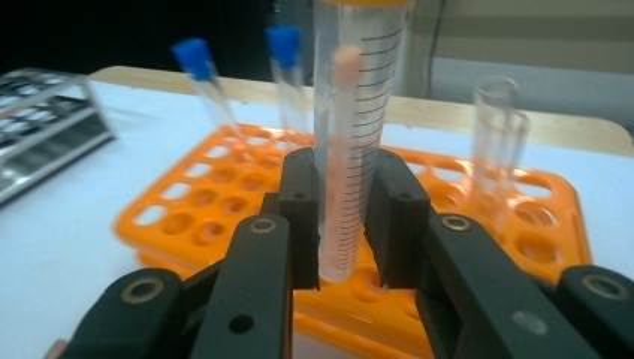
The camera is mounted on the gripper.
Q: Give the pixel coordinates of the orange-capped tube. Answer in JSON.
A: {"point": [352, 142]}
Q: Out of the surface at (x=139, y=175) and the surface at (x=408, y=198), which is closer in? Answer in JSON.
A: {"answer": "surface at (x=408, y=198)"}
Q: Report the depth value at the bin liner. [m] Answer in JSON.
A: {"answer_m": null}
